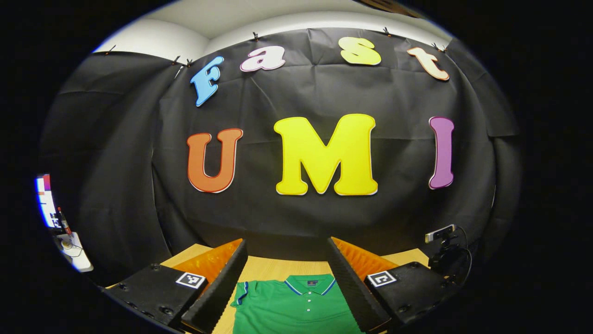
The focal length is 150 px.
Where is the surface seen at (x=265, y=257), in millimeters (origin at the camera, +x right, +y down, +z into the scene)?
(-122, 398, 482)

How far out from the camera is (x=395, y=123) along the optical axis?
0.382 metres

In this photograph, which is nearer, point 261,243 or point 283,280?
point 283,280

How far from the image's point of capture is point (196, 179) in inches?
19.18

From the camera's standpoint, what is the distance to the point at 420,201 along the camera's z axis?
393 millimetres

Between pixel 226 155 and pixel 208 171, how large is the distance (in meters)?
0.111

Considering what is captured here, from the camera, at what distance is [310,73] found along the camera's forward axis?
1.305 feet

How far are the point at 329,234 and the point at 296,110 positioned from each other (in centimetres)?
46.6

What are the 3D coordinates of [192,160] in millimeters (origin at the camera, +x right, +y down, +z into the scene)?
(-411, -37, 483)

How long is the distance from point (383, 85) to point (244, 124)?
50.4cm

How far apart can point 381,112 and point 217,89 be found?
0.605 metres

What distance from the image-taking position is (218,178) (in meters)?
0.477

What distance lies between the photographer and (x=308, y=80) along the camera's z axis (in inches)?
15.85

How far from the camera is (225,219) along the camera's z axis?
1.608ft

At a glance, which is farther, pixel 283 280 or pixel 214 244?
pixel 214 244

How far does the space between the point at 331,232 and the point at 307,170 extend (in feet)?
0.825

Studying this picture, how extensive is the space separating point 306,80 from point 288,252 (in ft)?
2.239

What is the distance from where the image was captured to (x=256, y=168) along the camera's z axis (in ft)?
1.502

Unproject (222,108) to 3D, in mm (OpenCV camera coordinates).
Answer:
(-269, -247, 452)

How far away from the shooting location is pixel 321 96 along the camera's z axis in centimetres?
40.4
